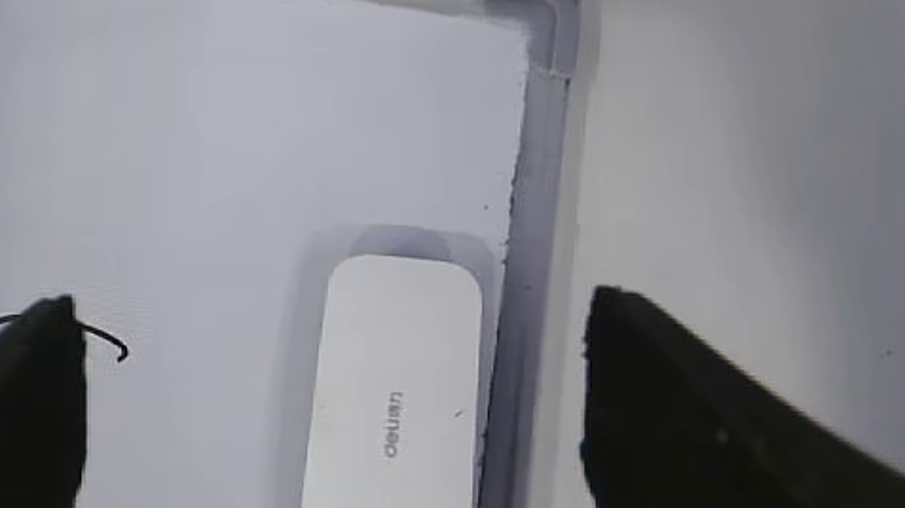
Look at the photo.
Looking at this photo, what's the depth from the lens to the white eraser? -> 344mm
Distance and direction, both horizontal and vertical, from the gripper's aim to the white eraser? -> 23mm to the right / 185mm down
